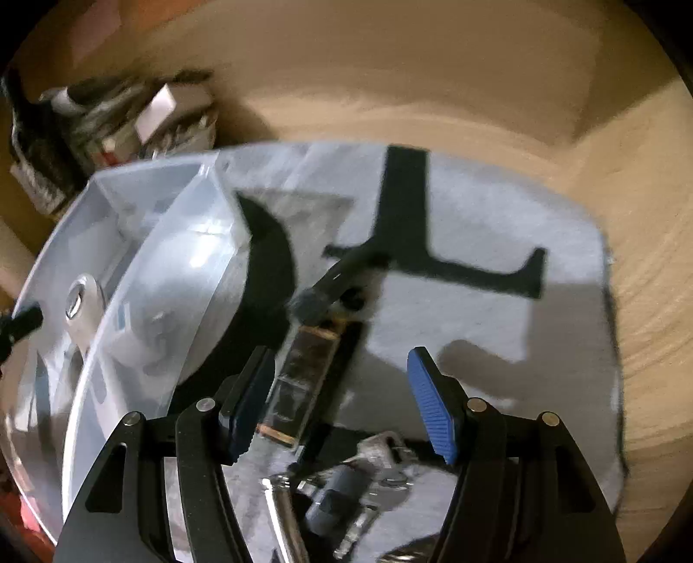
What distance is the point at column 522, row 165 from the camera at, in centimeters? 23.5 cm, roughly.
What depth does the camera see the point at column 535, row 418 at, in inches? Somewhere near 4.5 in.
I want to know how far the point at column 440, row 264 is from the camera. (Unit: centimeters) 17.2 cm from the camera.
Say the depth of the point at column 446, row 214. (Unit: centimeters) Roughly 19.4 cm.
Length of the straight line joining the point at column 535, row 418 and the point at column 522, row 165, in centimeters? ~27.1 cm
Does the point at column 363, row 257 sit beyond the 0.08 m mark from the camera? Yep.
